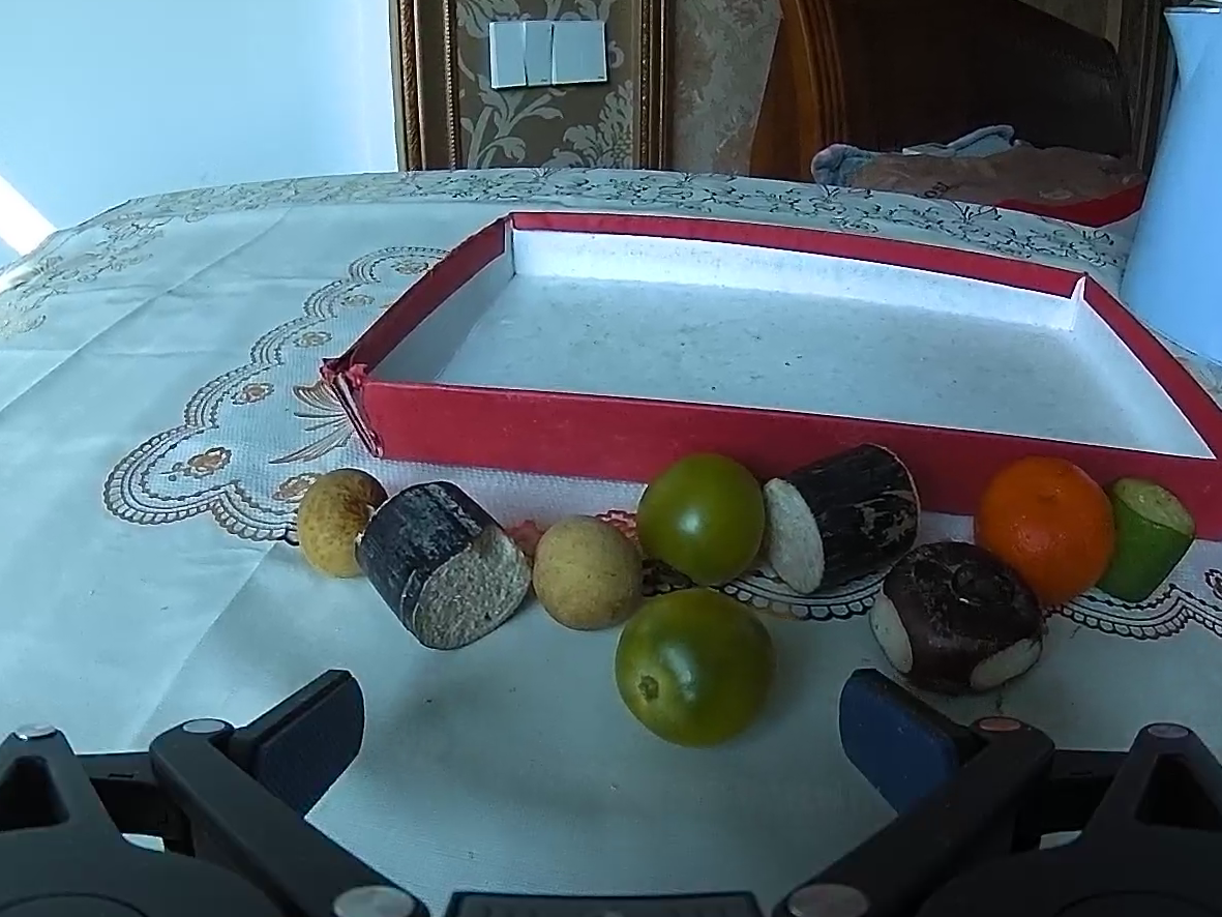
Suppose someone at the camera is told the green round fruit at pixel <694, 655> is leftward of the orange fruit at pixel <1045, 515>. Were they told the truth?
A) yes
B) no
A
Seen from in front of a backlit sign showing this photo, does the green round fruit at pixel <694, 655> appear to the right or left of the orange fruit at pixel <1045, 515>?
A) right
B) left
B
